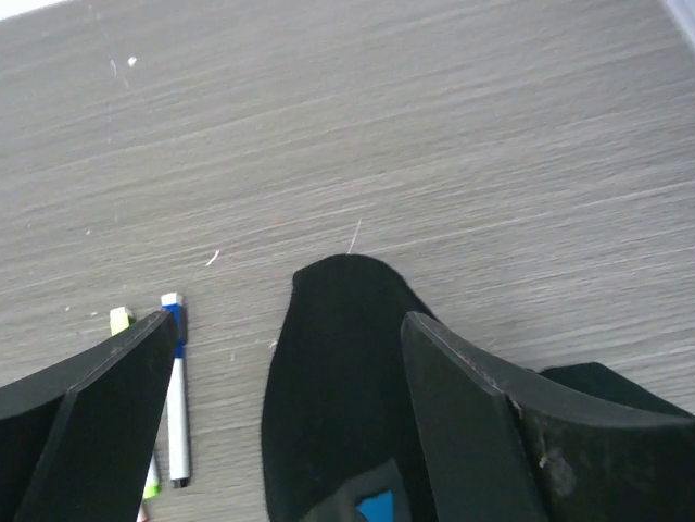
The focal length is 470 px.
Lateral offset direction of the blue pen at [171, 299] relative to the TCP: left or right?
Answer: For the blue pen at [171, 299], it's left.
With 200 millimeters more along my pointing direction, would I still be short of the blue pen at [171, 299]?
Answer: No
